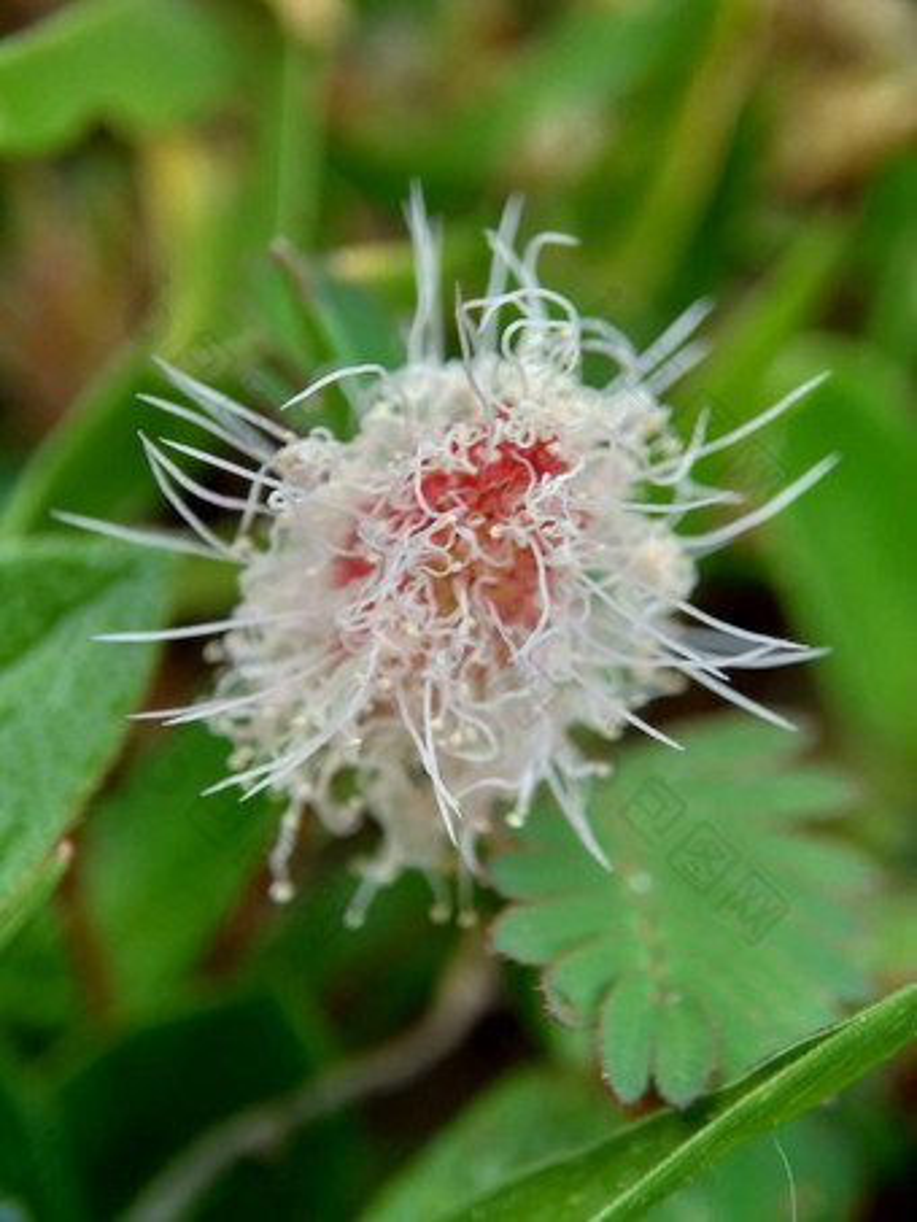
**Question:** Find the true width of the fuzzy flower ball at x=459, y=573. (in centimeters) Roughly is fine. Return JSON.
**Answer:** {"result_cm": 2}

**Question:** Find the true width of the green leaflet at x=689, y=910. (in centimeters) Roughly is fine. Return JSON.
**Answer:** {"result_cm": 1}

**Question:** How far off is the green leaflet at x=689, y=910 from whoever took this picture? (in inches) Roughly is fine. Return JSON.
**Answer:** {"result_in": 3}

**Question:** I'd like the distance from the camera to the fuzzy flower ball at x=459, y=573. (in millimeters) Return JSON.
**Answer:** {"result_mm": 64}

